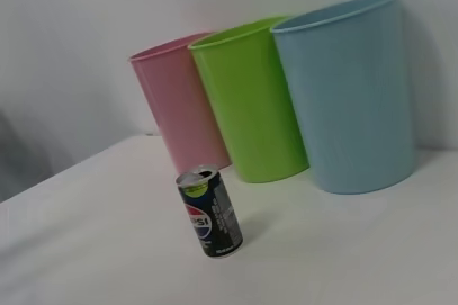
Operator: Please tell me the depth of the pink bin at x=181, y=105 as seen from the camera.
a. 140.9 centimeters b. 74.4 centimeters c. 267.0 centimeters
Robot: b
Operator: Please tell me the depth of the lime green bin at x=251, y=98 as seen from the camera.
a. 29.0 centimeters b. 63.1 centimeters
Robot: b
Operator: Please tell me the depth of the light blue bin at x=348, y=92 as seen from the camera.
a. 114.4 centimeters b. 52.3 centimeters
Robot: b
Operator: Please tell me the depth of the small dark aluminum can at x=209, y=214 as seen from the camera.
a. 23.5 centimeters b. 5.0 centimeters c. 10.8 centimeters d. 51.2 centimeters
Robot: d
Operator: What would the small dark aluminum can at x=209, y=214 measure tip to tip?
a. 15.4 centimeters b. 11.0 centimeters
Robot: b
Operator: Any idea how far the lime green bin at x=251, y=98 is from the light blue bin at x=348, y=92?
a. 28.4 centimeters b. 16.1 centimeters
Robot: b
